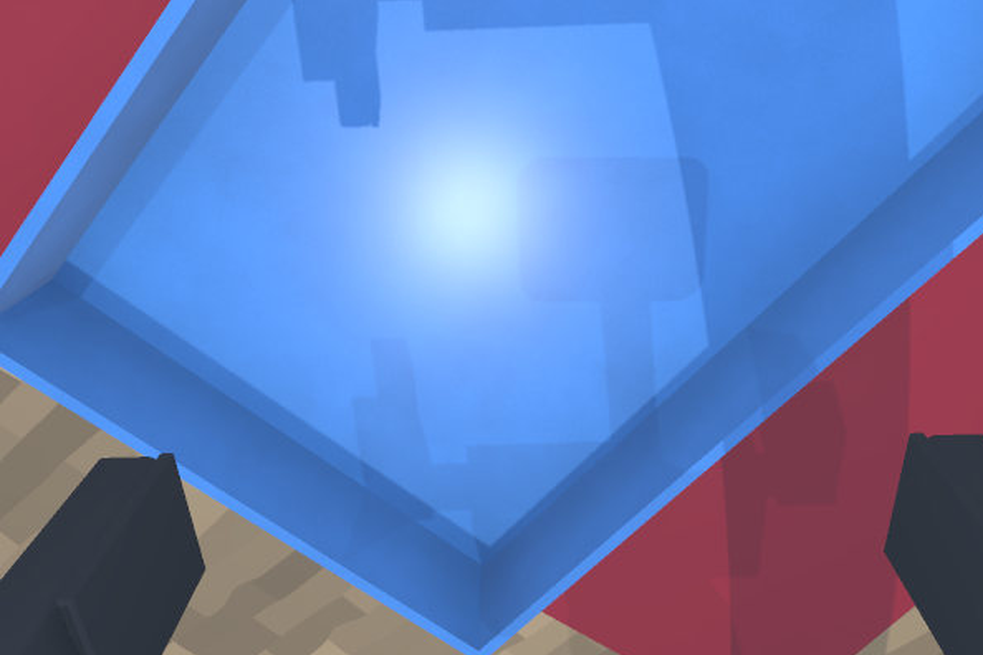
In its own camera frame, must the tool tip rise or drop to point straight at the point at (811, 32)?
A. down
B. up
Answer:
B
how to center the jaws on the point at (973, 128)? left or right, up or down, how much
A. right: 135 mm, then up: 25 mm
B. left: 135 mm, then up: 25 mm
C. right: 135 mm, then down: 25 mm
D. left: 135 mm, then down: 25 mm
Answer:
A
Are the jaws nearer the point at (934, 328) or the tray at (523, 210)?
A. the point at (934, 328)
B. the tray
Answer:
B
